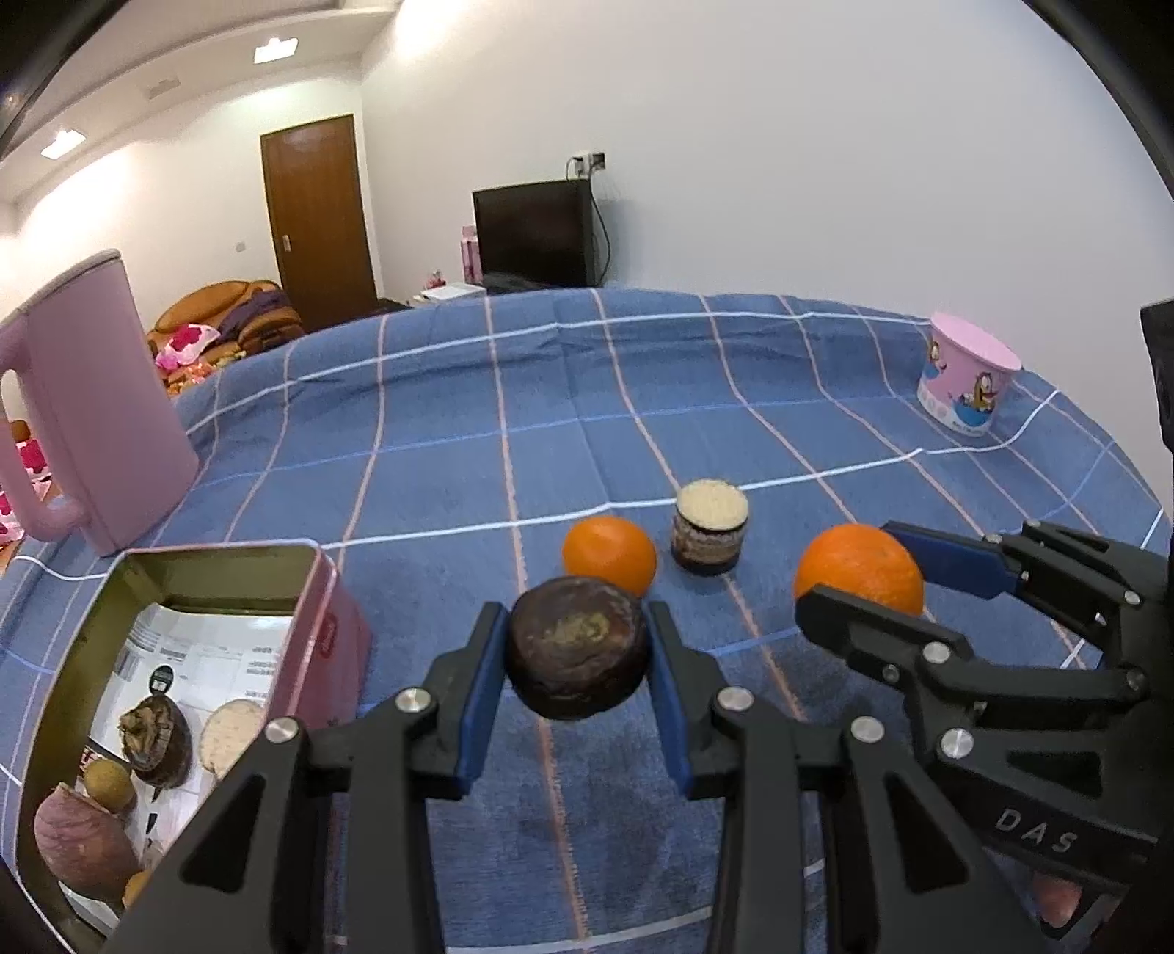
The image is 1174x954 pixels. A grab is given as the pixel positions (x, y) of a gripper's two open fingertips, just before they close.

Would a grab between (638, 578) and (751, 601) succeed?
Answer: No

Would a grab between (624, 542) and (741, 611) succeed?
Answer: No

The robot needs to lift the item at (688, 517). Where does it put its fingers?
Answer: [[649, 526], [762, 550]]

